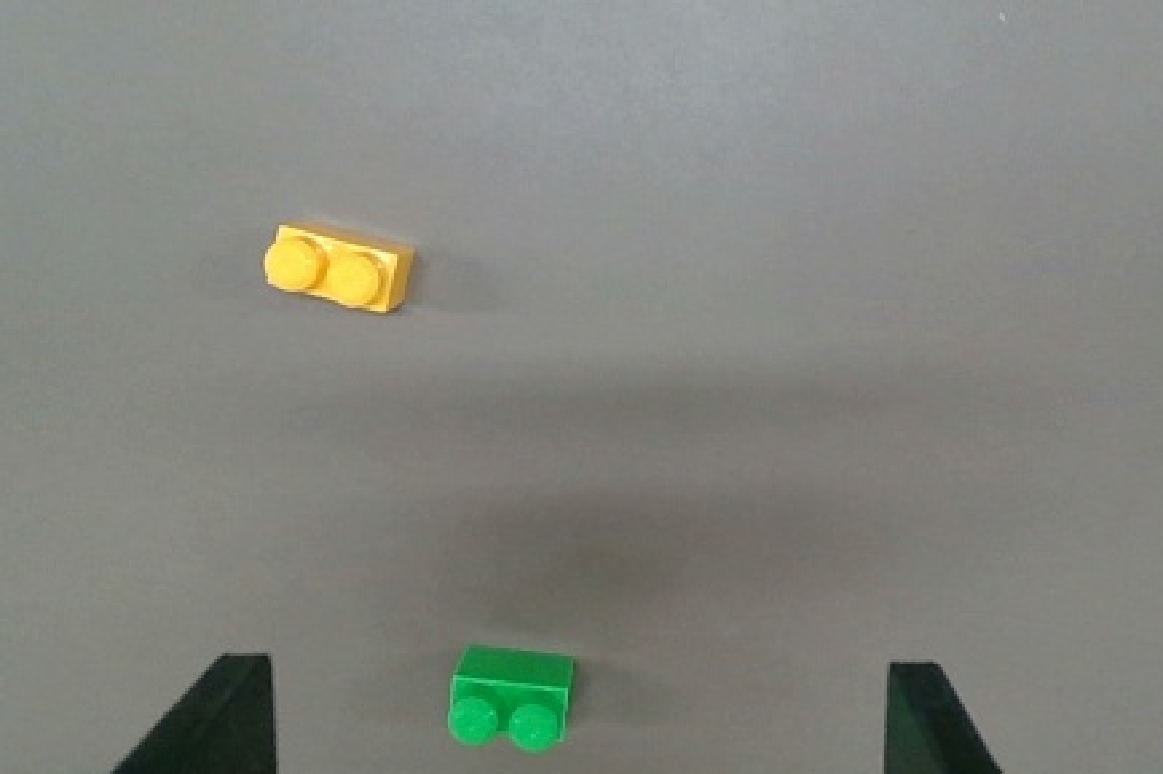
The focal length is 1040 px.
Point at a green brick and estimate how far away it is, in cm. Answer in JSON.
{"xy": [510, 692], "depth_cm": 54.8}
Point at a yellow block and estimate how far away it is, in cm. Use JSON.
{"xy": [341, 266], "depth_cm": 51.5}
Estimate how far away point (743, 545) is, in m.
0.58
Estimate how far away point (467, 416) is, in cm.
57.0
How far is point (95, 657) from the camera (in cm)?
58.7
